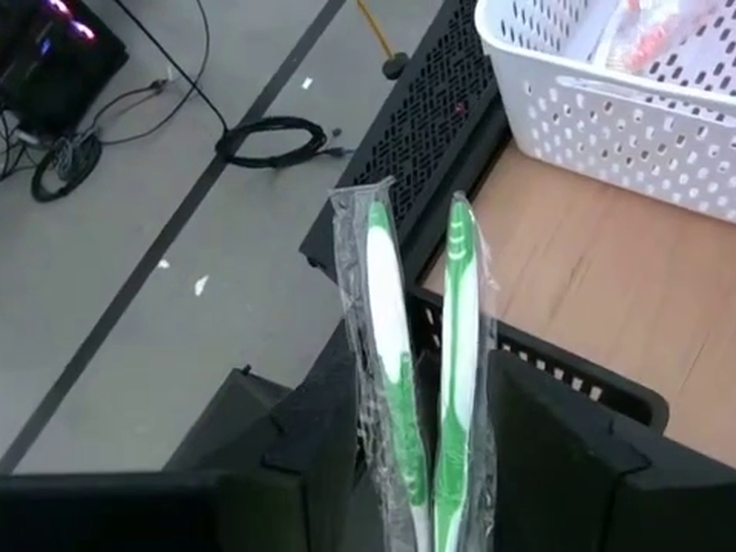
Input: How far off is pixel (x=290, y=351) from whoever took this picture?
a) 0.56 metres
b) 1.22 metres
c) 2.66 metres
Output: b) 1.22 metres
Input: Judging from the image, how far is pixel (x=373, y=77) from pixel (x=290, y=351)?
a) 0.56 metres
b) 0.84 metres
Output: b) 0.84 metres
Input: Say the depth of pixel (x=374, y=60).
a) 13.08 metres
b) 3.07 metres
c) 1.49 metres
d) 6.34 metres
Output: c) 1.49 metres
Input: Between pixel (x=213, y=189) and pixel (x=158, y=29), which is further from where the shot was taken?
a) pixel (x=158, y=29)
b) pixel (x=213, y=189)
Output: a) pixel (x=158, y=29)
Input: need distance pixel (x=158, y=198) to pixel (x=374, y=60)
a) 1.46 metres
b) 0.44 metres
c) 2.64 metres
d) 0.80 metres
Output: d) 0.80 metres
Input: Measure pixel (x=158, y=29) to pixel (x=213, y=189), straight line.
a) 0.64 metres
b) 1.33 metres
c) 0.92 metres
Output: c) 0.92 metres
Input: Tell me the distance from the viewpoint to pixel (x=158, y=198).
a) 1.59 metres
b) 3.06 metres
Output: a) 1.59 metres
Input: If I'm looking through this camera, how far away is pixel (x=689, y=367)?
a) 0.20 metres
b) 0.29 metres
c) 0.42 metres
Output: a) 0.20 metres
